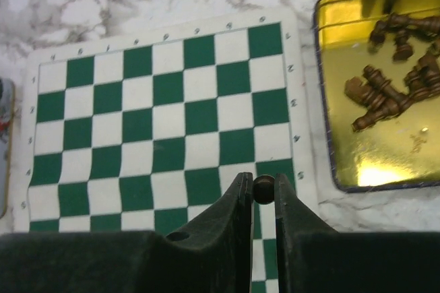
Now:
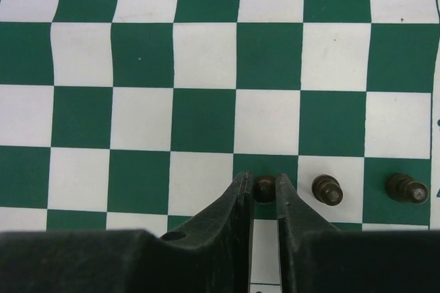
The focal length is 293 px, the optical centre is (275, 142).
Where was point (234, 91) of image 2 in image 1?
[187, 209]
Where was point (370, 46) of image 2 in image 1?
[258, 173]
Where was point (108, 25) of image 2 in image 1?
[117, 180]
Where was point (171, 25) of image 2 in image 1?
[150, 176]
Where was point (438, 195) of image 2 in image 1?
hidden
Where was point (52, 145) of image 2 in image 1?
hidden
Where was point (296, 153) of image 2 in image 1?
hidden
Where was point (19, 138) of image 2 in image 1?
hidden
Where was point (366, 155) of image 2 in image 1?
[264, 237]
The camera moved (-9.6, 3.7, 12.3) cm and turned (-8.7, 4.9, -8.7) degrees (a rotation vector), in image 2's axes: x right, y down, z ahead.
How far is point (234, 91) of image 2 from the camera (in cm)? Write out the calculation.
Same point in image 1: (187, 209)
Lens distortion: small
Without the rotation = (187, 209) rotated by (8.7, -4.9, 8.7) degrees = (155, 149)
Disparity in x = 155 - 234 = -79 px
Pixels from centre = 155 - 275 = -120 px
Depth = (focal length * move right - pixels from centre * move ahead) / disparity = (293 * (-9.6) - (-120) * 12.3) / (-79) = (-2812.8 - (-1476)) / (-79) = -1336.8 / (-79) = 16.9 cm
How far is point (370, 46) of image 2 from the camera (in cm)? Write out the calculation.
Same point in image 1: (258, 173)
Lens distortion: small
Without the rotation = (258, 173) rotated by (8.7, -4.9, 8.7) degrees = (232, 124)
Disparity in x = 232 - 370 = -138 px
Pixels from centre = 232 - 275 = -43 px
Depth = (focal length * move right - pixels from centre * move ahead) / disparity = (293 * (-9.6) - (-43) * 12.3) / (-138) = (-2812.8 - (-528.9)) / (-138) = -2283.9 / (-138) = 16.6 cm
